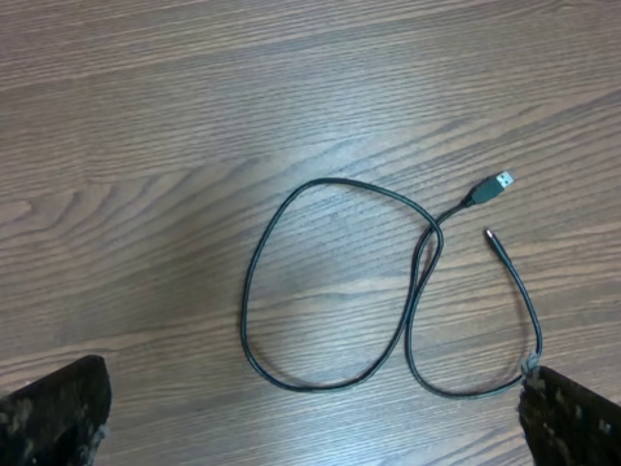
is the counter near (62, 117) further away than 0.2 m from cam
Answer yes or no. Don't guess: give "N/A" if it isn't shown.
=> Yes.
How far back from the lens is the spot at (594, 422)? Answer in m.
=> Approx. 0.070 m.
